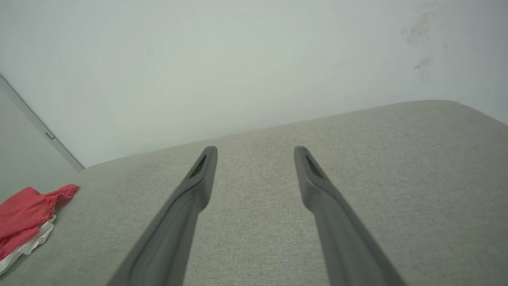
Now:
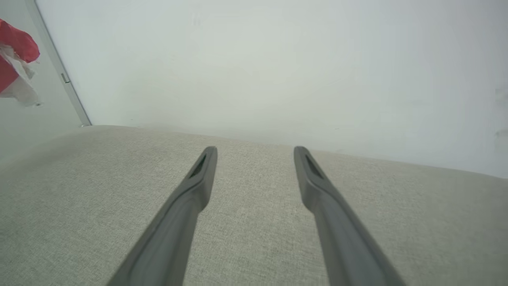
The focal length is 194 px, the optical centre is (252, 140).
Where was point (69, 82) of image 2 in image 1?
[54, 137]
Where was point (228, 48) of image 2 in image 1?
[183, 66]
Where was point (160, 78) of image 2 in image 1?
[134, 109]
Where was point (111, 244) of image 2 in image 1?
[132, 233]
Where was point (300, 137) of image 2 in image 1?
[267, 121]
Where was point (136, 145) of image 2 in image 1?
[130, 168]
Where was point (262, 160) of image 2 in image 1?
[232, 146]
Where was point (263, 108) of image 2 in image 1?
[228, 106]
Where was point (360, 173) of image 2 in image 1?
[307, 131]
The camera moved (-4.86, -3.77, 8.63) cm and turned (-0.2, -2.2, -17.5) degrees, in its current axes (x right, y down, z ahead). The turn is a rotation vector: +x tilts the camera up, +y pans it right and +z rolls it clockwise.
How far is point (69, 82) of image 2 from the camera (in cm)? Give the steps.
Match in image 1: (54, 137)
Lens distortion: too large to triangulate
Depth ≈ 79.1 cm
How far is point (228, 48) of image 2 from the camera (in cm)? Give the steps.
Match in image 1: (183, 66)
Lens distortion: small
Corrected for the turn = (183, 66) rotated by (0.2, 2.2, 17.5) degrees = (216, 50)
Shift in x = 216 - 228 = -12 px
Pixels from centre = 216 - 252 = -36 px
Depth = (focal length * move right - pixels from centre * move ahead) / shift = (194 * (-4.86) - (-36) * 8.63) / (-12) = (-942.84 - (-310.68)) / (-12) = -632.16 / (-12) = 52.7 cm
